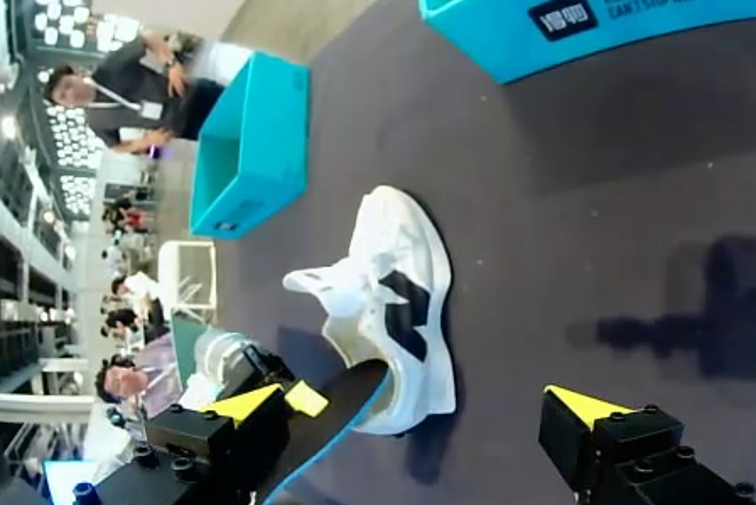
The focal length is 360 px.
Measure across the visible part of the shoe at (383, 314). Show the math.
Real span ≈ 15.1 cm
Opposite edges: (329, 342), (451, 281)
Span in the image = √((451 − 329)² + (342 − 281)²) = 136 px
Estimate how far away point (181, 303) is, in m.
2.107
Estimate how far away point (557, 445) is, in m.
0.097
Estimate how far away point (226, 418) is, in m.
0.077
